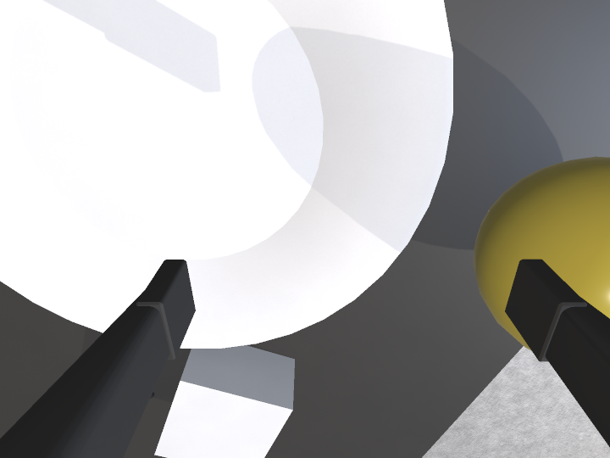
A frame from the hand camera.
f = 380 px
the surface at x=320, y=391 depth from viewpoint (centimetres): 22
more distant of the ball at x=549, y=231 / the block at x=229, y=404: block
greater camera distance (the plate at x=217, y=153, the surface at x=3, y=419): surface at x=3, y=419
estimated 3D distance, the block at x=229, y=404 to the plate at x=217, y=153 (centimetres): 12
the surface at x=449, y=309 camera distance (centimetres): 19
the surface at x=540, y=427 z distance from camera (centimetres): 144
